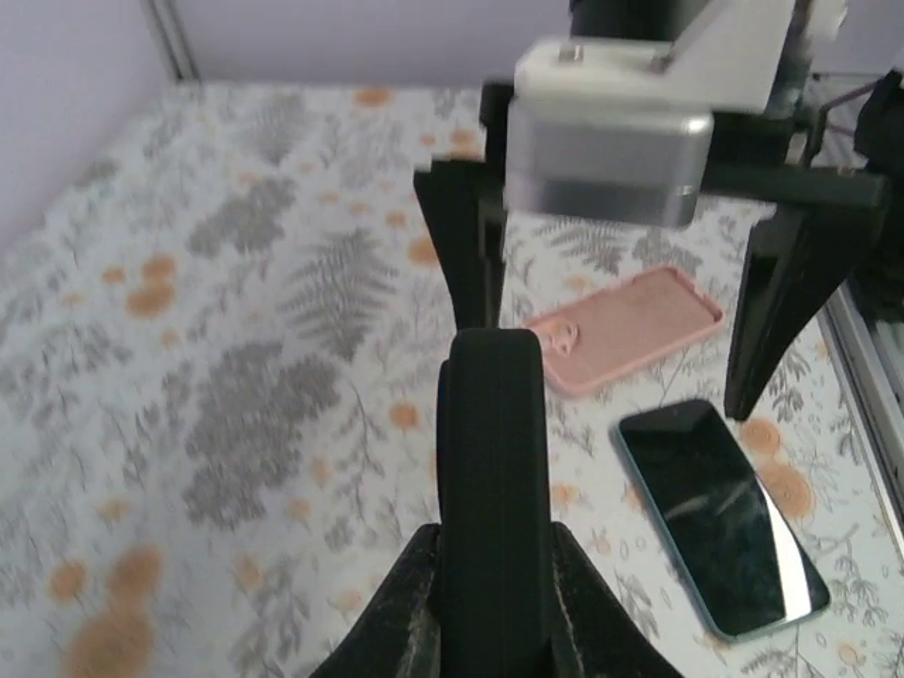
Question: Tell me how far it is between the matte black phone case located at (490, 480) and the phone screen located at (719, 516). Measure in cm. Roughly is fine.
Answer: 34 centimetres

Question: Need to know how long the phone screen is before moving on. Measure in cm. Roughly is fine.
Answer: 14 centimetres

